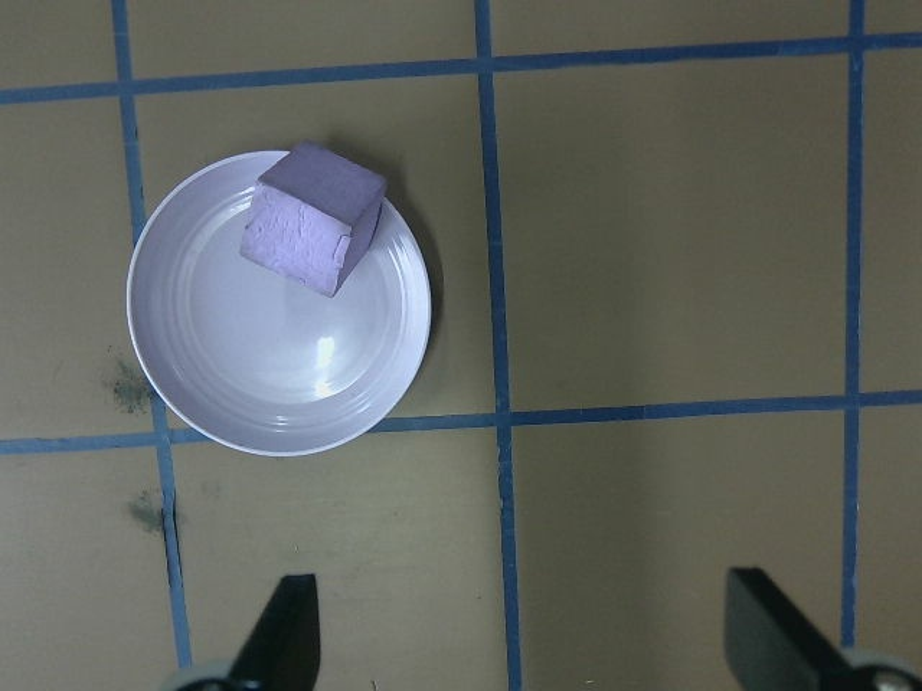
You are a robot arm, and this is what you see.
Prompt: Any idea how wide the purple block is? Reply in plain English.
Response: Around 7.4 cm, I'd say.

